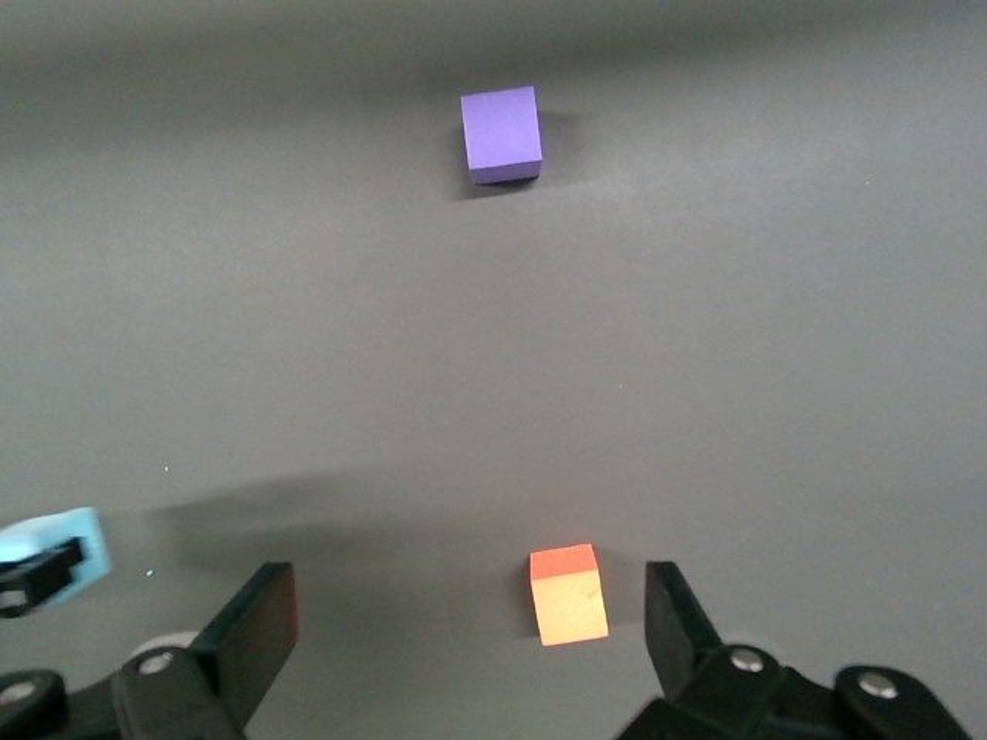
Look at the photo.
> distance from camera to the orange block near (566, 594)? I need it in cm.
52.9 centimetres
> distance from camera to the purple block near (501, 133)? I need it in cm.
48.6 centimetres
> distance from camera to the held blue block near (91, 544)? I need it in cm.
48.2 centimetres
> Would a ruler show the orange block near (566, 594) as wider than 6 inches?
No
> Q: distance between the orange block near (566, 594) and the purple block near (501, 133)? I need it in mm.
399 millimetres
